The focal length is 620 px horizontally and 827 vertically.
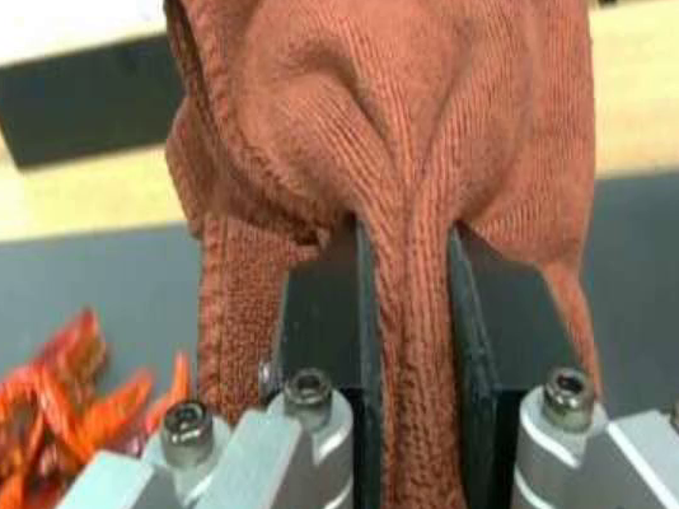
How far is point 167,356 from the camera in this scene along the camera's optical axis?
358 mm

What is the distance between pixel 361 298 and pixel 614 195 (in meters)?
0.335

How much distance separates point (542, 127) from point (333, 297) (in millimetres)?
78

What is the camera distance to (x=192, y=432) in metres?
0.086

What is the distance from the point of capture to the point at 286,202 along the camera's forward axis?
0.142 metres

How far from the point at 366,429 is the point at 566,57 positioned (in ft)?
0.363

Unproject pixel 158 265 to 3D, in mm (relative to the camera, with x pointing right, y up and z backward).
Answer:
(-126, -5, -436)

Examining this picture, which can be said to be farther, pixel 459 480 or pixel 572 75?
pixel 572 75

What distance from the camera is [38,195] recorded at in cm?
56.3

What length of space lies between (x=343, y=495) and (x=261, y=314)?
0.057m

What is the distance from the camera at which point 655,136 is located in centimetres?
43.5

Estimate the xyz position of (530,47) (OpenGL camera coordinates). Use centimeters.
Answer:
(5.0, 4.0, -15.9)

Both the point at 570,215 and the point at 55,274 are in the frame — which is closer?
the point at 570,215

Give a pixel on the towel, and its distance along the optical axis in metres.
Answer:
(374, 106), 0.138 metres

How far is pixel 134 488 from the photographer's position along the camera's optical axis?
7.6 cm

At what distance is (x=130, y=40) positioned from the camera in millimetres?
542

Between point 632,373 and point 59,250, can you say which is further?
point 59,250

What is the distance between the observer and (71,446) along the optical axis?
0.934ft
